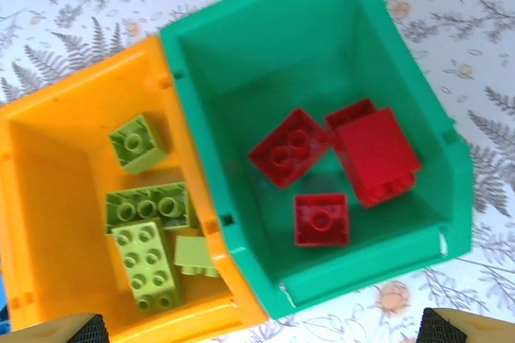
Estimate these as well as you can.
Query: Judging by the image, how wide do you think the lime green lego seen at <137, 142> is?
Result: 1.4 inches
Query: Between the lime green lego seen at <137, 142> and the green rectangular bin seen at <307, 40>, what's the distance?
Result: 5.7 inches
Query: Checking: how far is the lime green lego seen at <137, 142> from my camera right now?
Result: 10.9 inches
